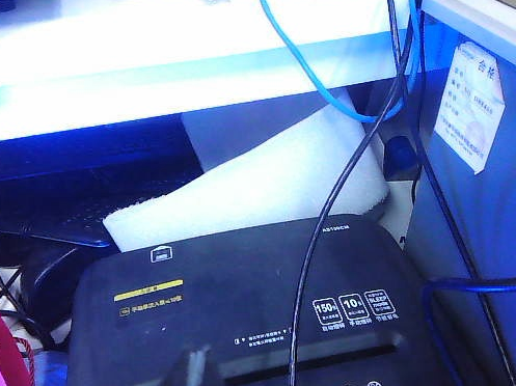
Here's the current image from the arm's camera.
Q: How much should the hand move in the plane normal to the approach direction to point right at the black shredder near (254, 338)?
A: The gripper should go 0.7 inches right and 10.0 inches down.
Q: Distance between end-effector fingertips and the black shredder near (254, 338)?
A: Looks like 13.0 inches.
